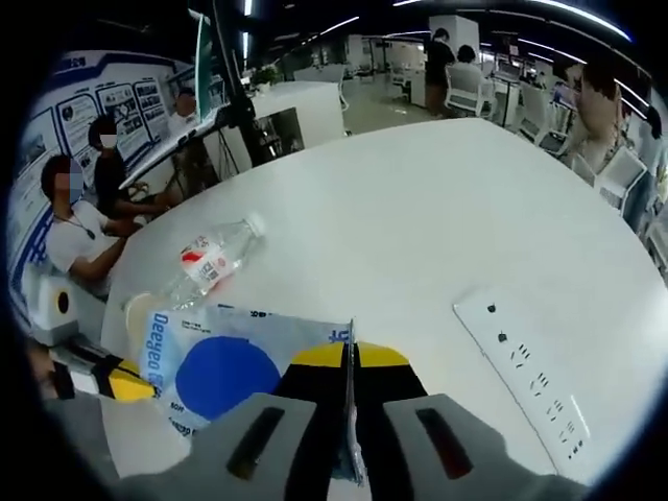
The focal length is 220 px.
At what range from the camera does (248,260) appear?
26.5 cm

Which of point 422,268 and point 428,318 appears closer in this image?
point 428,318

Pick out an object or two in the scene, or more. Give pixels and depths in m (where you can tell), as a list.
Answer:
- bottle (215, 261): 0.219 m
- pack (224, 365): 0.124 m
- white power strip (527, 376)

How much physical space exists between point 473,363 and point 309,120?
1913mm

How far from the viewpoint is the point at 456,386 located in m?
0.139

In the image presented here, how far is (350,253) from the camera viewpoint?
25.4 cm

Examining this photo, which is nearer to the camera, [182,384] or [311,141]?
[182,384]

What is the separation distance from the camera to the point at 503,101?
201.7 cm

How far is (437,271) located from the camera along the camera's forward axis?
0.724 feet

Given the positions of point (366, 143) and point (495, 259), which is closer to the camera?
point (495, 259)

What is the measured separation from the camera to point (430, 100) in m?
2.697

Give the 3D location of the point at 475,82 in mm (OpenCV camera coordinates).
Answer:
(1402, -1734, 1595)

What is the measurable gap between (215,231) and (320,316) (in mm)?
161

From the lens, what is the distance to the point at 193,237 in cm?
31.7

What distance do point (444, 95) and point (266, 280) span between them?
3380 millimetres

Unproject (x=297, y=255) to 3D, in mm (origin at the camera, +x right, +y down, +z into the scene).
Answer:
(-57, 15, 261)

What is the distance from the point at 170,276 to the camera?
26.3 cm

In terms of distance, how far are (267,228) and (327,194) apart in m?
0.105
